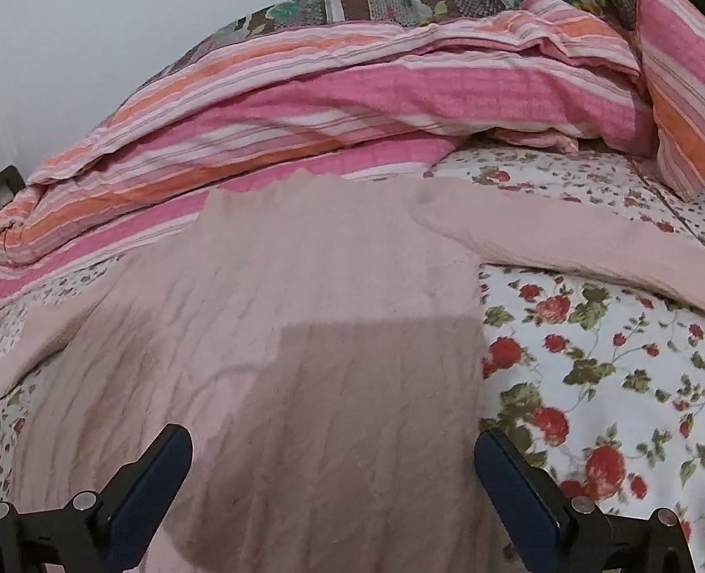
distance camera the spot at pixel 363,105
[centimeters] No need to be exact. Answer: 37
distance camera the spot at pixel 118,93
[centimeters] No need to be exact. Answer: 61
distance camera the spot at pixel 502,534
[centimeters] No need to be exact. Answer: 9
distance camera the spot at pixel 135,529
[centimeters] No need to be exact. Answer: 6
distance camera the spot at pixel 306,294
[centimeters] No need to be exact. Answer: 22
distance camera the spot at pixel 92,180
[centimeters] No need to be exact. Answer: 46
